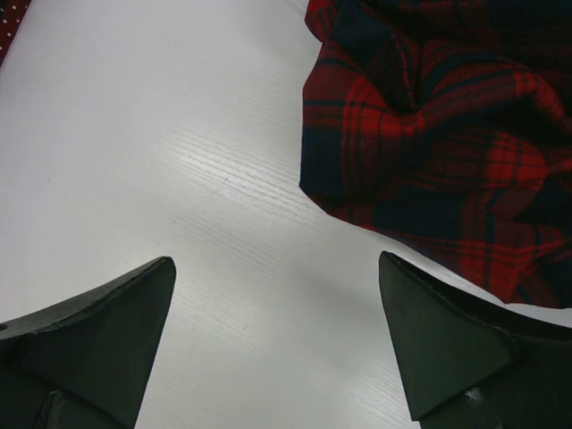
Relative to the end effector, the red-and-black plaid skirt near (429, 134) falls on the right.
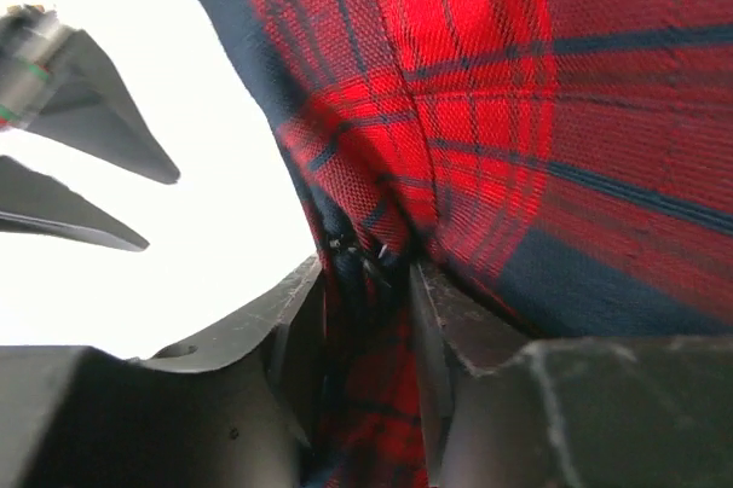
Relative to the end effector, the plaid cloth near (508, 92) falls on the right.
